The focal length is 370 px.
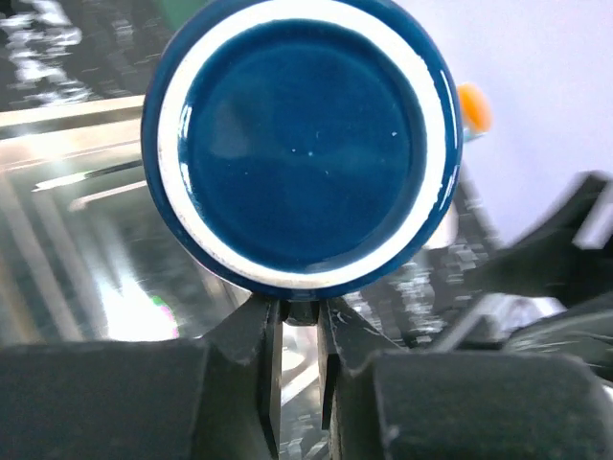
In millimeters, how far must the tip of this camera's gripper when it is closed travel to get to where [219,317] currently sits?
255

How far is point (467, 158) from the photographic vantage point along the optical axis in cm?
72.3

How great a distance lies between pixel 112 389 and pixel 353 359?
4.5cm

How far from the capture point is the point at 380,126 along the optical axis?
0.09 m

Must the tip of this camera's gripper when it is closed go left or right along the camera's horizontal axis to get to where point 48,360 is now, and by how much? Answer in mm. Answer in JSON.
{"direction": "left", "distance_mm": 21}

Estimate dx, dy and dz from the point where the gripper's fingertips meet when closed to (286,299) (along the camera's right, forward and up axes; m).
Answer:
(-0.004, -0.043, 0.001)

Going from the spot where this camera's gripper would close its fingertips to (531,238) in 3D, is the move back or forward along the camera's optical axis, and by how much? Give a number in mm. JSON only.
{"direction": "forward", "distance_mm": 124}

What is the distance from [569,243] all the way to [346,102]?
26.0 centimetres

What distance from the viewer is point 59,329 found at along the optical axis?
0.994ft

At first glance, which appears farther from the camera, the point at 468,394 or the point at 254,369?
the point at 254,369

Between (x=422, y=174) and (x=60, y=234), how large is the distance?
332 mm

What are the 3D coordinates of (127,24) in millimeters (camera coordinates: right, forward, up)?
(-197, 404, 229)

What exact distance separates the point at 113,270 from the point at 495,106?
2.255ft

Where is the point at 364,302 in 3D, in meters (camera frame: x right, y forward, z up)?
(0.074, 0.492, -0.091)

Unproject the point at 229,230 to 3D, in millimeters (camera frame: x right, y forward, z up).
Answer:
(-21, 98, 1)

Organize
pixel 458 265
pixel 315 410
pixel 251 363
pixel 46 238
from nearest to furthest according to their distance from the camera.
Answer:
pixel 251 363
pixel 46 238
pixel 315 410
pixel 458 265

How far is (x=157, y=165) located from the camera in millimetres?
92

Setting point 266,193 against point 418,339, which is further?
point 418,339

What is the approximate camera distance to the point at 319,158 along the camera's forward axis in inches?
3.66

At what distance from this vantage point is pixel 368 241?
10.0 centimetres

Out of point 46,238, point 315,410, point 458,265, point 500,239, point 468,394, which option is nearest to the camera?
point 468,394

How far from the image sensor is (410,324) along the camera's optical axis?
529 mm

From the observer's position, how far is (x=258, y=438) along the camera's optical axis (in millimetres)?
72

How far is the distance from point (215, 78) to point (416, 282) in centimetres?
51.6

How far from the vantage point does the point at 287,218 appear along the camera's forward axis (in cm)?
9.8

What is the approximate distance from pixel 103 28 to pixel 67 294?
0.28m

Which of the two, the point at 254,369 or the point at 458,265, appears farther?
the point at 458,265
